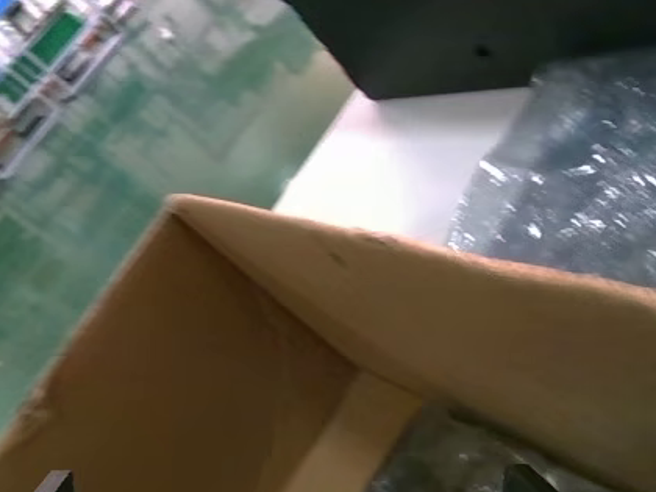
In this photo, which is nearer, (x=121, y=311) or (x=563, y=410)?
(x=563, y=410)

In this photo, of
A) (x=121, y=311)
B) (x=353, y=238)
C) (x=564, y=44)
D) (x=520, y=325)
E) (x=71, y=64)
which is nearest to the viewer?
(x=520, y=325)

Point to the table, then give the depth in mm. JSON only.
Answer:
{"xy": [391, 166], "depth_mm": 484}

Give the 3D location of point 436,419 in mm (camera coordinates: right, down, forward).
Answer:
(51, 83, 303)

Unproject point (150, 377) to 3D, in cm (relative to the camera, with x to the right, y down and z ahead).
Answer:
(-8.4, 6.2, 28.4)

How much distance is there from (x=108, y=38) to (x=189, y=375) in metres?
7.205

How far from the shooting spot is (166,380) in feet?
0.952

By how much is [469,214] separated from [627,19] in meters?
0.137

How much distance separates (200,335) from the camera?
29.8cm

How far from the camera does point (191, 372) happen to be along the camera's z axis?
0.299m

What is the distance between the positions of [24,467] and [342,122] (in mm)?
410

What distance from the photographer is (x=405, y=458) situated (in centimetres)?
30.0

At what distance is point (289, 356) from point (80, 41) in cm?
709.5

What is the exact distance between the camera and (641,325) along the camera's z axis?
119 mm

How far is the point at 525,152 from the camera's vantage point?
1.153ft

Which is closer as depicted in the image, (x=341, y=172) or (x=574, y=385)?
(x=574, y=385)

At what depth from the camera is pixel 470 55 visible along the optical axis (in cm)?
44.1

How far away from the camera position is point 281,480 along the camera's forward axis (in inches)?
13.54
